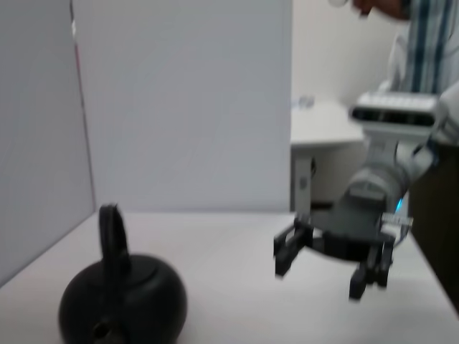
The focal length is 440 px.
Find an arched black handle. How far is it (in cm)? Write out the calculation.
Position in the image: (113, 243)
Endpoints: (110, 205), (119, 294)
Span in the image = sqrt((119 - 110)^2 + (294 - 205)^2) = 89 px
True span ≈ 8.9 cm
Distance from the camera = focal length * true span / span in the image = 440 * 8.9 / 89 = 44.0 cm
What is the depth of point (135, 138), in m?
0.861
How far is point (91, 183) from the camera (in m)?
0.891
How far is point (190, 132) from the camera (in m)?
0.841
